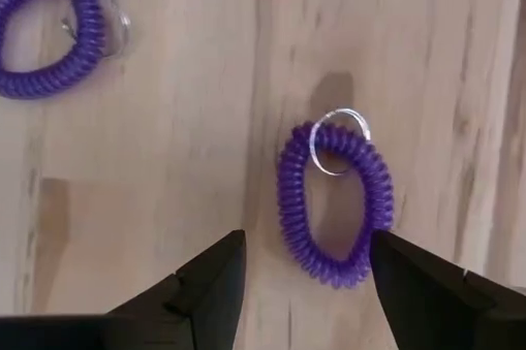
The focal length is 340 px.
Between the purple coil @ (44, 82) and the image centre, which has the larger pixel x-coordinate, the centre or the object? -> the centre
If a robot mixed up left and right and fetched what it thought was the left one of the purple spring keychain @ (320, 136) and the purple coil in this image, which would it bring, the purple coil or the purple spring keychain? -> the purple spring keychain
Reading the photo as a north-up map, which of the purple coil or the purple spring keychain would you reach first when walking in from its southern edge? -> the purple spring keychain
